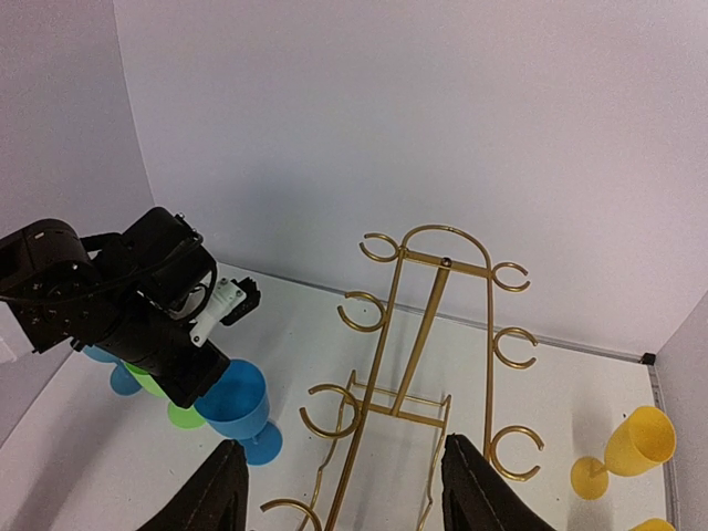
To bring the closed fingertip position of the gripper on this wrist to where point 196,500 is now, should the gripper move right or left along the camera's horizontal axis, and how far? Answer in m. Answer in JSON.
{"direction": "left", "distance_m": 0.030}

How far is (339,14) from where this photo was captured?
1.433 ft

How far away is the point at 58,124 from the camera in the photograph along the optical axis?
1.536 feet

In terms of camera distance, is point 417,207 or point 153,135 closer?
point 417,207

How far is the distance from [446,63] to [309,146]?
249mm

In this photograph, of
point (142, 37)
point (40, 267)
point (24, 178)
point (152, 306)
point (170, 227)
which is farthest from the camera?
point (142, 37)

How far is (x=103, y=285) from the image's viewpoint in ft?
0.702

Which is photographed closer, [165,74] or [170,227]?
[170,227]

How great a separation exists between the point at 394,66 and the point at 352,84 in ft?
0.218

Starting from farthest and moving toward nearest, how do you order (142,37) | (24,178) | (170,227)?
(142,37)
(24,178)
(170,227)

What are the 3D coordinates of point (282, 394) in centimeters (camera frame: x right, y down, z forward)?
(-10.0, 20.2, 57.1)

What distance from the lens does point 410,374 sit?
1.395ft

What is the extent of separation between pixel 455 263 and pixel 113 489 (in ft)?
1.820

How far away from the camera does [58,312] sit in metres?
0.190

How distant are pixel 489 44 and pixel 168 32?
1.638ft

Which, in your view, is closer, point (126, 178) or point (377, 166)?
point (377, 166)

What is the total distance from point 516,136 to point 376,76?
211 millimetres

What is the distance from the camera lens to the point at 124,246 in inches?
10.01

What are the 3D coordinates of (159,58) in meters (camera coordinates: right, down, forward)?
(-0.324, -0.361, 0.539)

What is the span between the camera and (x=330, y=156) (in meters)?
0.584

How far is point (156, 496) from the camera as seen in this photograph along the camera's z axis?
42.4 cm

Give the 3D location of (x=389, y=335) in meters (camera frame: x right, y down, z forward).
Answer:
(0.078, 0.124, 0.668)

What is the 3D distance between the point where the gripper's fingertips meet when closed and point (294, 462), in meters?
0.460

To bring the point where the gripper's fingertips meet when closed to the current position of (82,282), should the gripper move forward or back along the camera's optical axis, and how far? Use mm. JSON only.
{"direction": "forward", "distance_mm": 108}

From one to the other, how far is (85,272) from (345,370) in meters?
0.472

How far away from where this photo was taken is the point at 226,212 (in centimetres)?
72.2

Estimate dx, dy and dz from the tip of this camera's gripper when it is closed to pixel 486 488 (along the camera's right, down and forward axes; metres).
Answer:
(0.030, -0.006, -0.027)
